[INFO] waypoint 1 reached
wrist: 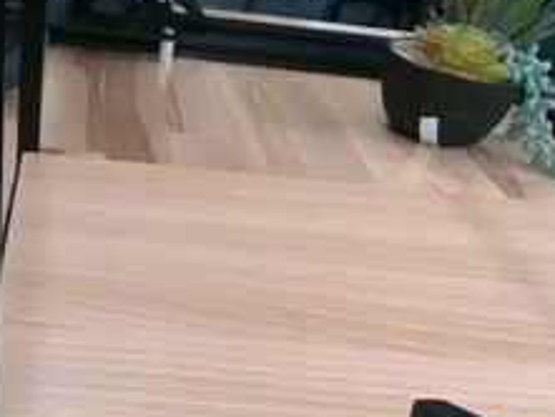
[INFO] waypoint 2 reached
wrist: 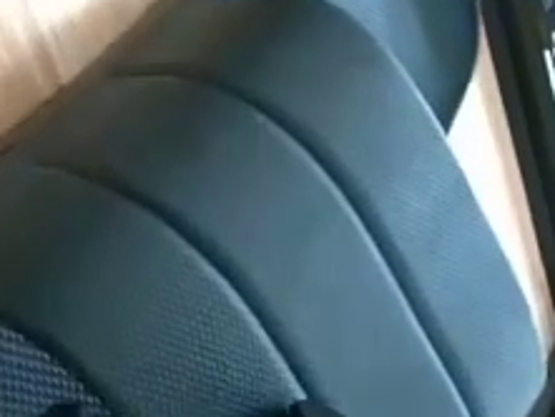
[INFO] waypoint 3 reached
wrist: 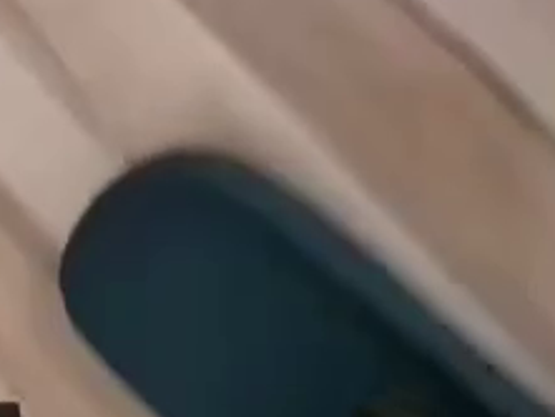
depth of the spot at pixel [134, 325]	27 cm
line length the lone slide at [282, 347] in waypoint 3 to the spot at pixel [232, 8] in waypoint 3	10 cm
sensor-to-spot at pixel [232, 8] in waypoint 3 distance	24 cm
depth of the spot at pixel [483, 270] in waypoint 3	24 cm
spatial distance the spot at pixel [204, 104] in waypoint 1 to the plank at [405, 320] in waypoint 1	34 cm
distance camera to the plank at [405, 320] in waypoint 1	33 cm
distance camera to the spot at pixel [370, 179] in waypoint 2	14 cm
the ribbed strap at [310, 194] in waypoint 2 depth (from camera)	13 cm
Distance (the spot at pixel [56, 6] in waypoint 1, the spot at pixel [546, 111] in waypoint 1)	40 cm
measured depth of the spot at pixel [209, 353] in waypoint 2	11 cm
